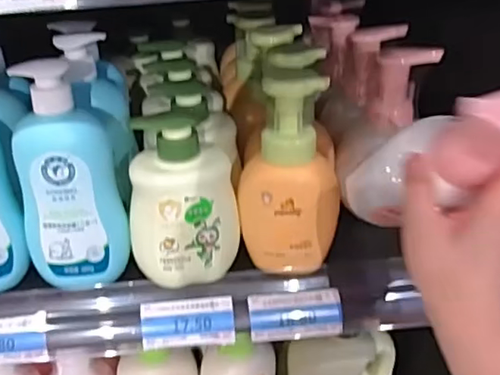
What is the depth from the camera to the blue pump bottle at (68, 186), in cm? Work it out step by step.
Edge pixels: (50, 59), (86, 288)
Real span parallel to the image plane ≈ 19.4 cm
Span in the image = √((86 − 50)² + (288 − 59)²) = 232 px
Focal length ≈ 560 px
Distance from the camera = focal length × real span ÷ span in the image = 560 × 19.4 ÷ 232 = 46.8 cm
